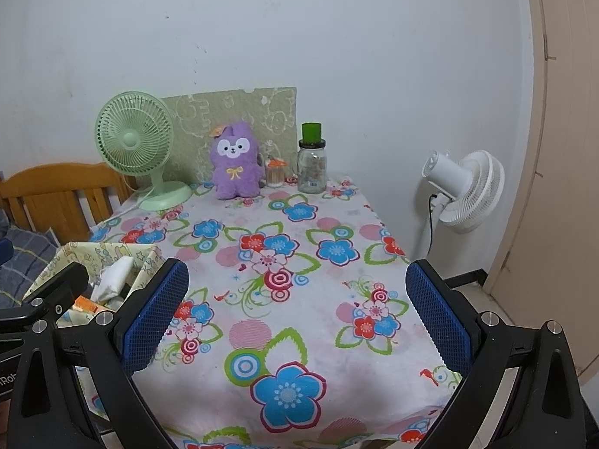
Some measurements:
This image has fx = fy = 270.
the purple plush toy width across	13 centimeters
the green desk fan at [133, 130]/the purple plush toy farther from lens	The purple plush toy
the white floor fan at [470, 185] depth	70 centimeters
